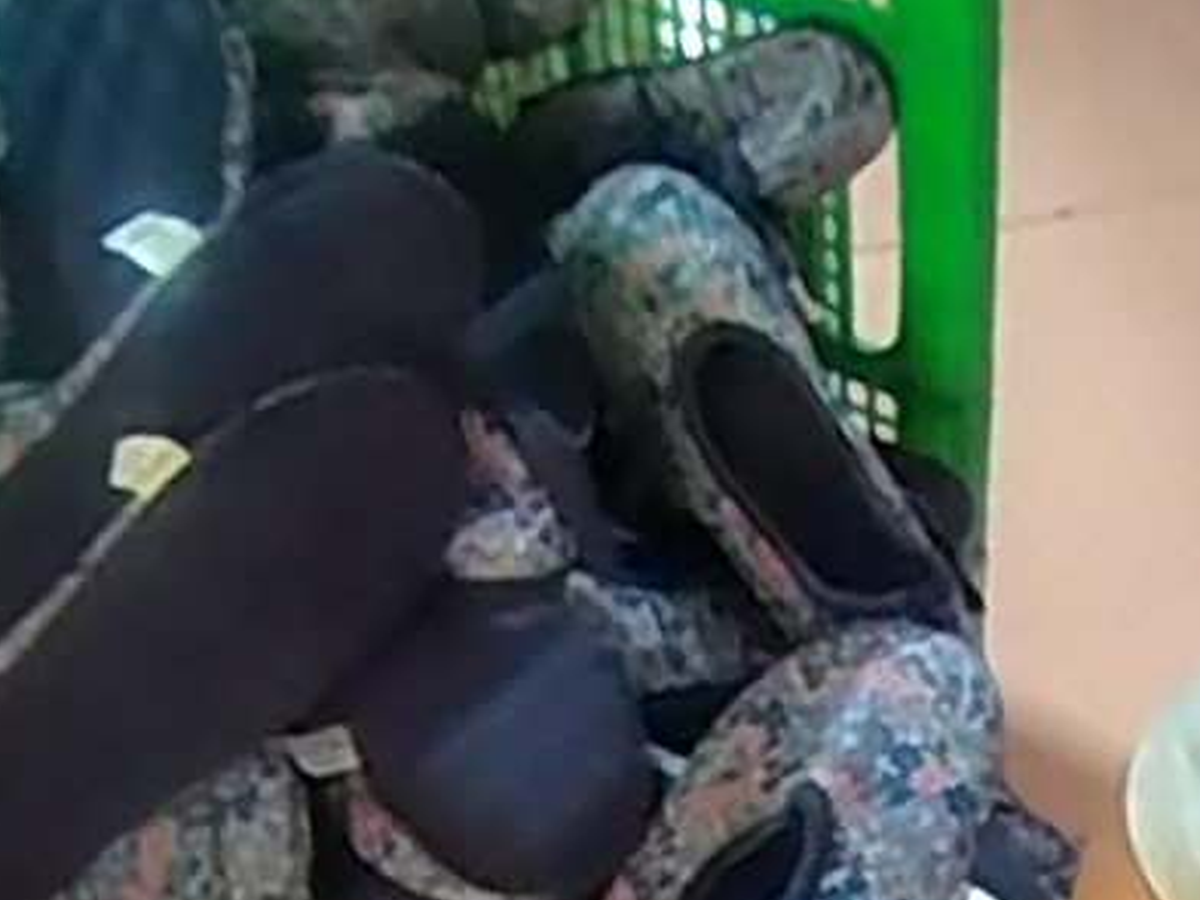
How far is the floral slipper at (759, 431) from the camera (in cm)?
88.9
